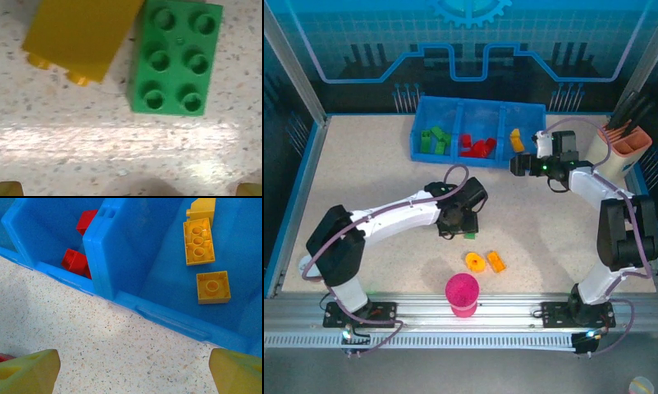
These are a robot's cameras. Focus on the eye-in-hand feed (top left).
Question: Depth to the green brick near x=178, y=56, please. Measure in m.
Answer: 0.142 m

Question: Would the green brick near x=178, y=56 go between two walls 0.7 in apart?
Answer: no

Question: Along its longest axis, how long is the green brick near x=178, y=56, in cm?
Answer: 4.7 cm

